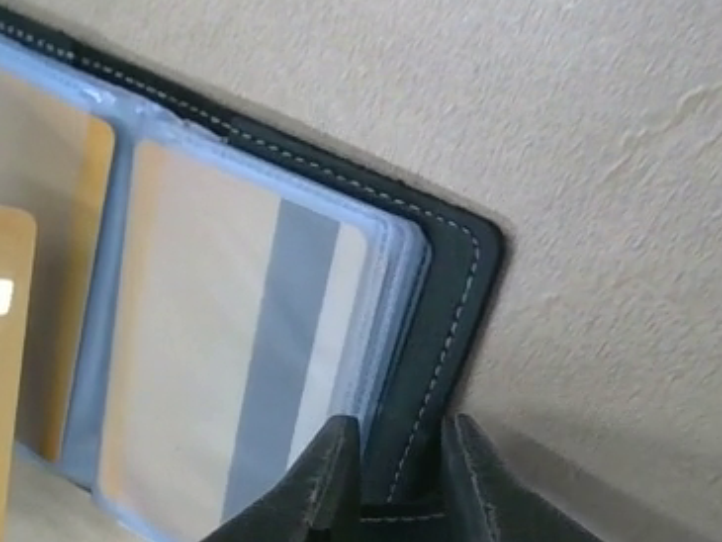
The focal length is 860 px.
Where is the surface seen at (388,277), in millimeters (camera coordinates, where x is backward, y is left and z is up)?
(-150, -5, -1)

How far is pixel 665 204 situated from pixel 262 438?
0.088 m

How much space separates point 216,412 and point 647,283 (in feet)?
0.291

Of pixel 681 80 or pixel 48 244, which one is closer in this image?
pixel 681 80

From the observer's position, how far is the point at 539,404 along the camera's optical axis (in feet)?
0.495

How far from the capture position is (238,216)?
165 millimetres

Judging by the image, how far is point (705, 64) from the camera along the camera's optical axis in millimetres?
128

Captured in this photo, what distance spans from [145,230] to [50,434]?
0.061m

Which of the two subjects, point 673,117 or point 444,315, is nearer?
point 673,117

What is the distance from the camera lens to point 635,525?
0.146 meters

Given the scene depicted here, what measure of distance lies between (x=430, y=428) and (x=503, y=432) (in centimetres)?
1.4

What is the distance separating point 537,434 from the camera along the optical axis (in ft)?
0.500

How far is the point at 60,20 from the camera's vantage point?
0.191 meters

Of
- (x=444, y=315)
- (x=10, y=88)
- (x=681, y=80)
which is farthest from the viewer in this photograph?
(x=10, y=88)

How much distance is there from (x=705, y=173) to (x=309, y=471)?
7.5 centimetres

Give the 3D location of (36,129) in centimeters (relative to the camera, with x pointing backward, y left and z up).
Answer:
(-18.6, 6.8, 2.9)

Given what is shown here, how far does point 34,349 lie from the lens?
0.656ft

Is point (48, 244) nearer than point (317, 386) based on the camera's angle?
No

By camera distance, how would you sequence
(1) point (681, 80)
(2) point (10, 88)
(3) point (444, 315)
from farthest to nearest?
1. (2) point (10, 88)
2. (3) point (444, 315)
3. (1) point (681, 80)

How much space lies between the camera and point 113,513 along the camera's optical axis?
0.198 metres

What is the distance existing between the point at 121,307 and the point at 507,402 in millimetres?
84

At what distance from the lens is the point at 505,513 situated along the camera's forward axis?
0.310 feet

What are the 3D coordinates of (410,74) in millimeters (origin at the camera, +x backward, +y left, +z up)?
(-153, -9, 34)
